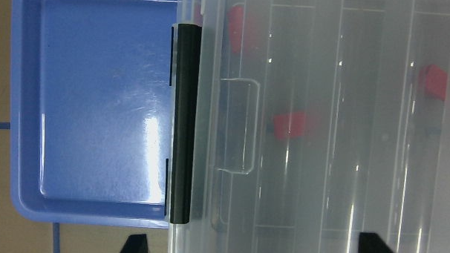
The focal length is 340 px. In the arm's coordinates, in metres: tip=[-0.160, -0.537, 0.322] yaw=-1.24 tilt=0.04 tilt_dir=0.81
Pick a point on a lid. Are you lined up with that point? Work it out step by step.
Lid: pixel (90, 134)
Spot straight below the gripper: (242, 139)
Offset right in the image ≈ -0.211 m
Offset up in the image ≈ 0.009 m
Image right, in the arm's axes = (cos(yaw), sin(yaw)) = (cos(-1.24), sin(-1.24)) = (0.325, -0.946)
Image up, in the arm's axes = (-sin(yaw), cos(yaw)) = (0.946, 0.325)
Move = offset right · image right + offset up · image up = -0.211 · (0.325, -0.946) + 0.009 · (0.946, 0.325) = (-0.060, 0.203) m
Goal = tip + move = (-0.160, -0.537) + (-0.060, 0.203) = (-0.220, -0.334) m
Distance to move = √((-0.060)² + 0.203²) = 0.212 m
Lined up (within 0.02 m)? 0.212 ≥ 0.02, so no
